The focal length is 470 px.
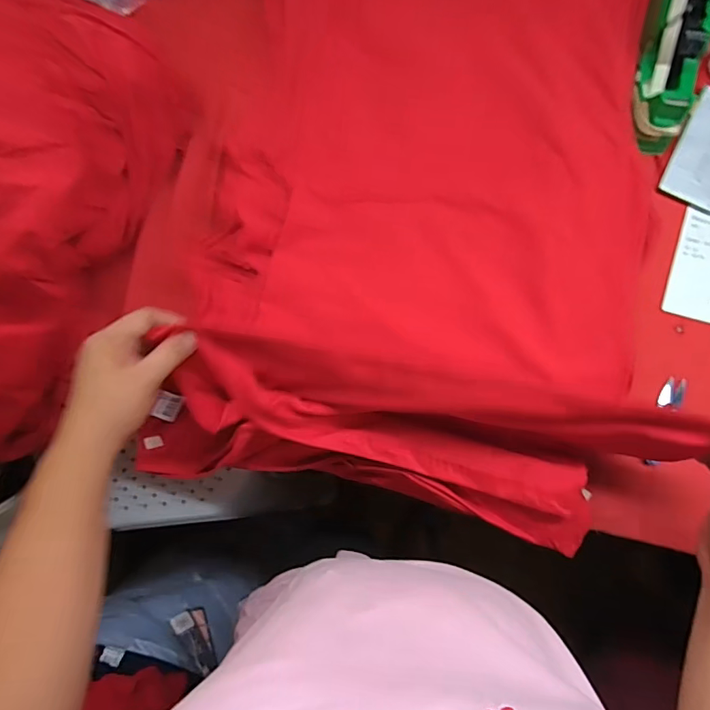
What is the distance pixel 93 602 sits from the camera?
1.225 ft

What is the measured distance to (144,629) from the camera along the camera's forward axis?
32.55 inches

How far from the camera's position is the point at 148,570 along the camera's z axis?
1087 millimetres

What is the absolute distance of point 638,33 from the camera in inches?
21.16

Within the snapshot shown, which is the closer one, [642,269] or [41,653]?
[41,653]

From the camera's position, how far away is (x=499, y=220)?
21.02 inches

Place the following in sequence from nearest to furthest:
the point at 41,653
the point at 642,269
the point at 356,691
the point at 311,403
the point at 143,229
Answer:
the point at 356,691
the point at 41,653
the point at 311,403
the point at 642,269
the point at 143,229

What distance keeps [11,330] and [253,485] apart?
0.38 metres

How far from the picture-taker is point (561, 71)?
1.805ft

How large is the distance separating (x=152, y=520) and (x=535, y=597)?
0.89m

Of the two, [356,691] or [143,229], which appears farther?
[143,229]

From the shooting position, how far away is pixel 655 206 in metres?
0.55

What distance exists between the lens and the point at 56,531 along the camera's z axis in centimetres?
36.8

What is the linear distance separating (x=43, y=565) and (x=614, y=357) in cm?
56.7

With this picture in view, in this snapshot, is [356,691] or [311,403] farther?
[311,403]

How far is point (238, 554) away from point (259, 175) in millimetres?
939

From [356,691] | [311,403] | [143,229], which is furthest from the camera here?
[143,229]

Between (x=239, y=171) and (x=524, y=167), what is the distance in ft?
1.05

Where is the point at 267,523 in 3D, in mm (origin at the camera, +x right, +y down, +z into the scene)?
(-219, 441, 1202)

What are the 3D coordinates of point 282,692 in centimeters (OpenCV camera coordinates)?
(-3.5, 17.0, 22.3)

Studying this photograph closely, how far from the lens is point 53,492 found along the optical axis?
0.38m

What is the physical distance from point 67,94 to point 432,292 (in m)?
0.40

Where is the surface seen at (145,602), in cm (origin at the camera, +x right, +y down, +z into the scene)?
(-37.7, 45.8, 86.0)
